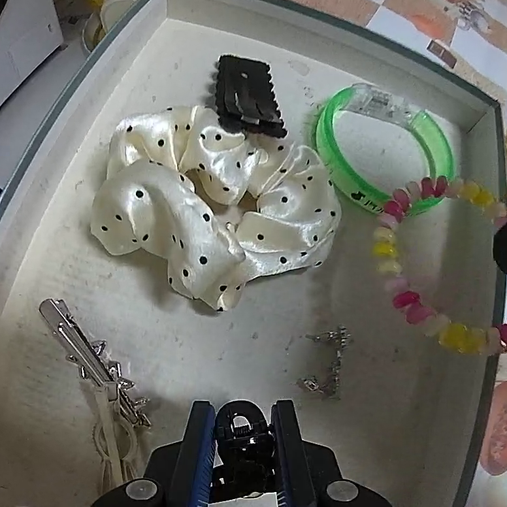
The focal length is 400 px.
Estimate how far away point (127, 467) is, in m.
0.146
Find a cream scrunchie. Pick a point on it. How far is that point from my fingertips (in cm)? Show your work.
Where the fingertips would meet: pixel (243, 414), depth ~ 13.1 cm
Cream scrunchie: pixel (150, 206), depth ~ 12.5 cm
Ahead = object depth - fingertip depth = 12.5 - 13.1 = -0.6 cm
Right of the fingertips ~ -3.0 cm
Down from the fingertips ~ -6.8 cm
Distance = sqrt(ahead**2 + right**2 + down**2) = sqrt((-0.6)**2 + (-3.0)**2 + (-6.8)**2) = 7.5 cm
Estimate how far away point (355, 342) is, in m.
0.172
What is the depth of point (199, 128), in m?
0.143
